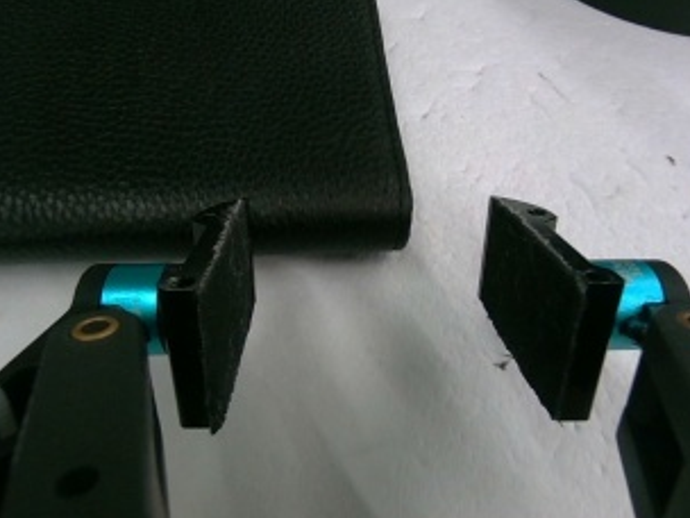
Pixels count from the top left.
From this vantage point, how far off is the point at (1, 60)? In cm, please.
11.6
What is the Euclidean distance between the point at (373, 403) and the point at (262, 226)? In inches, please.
1.8
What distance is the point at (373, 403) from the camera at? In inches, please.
4.3
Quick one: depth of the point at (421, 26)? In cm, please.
16.2
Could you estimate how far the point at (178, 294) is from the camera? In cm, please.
6.9
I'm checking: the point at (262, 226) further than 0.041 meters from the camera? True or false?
true
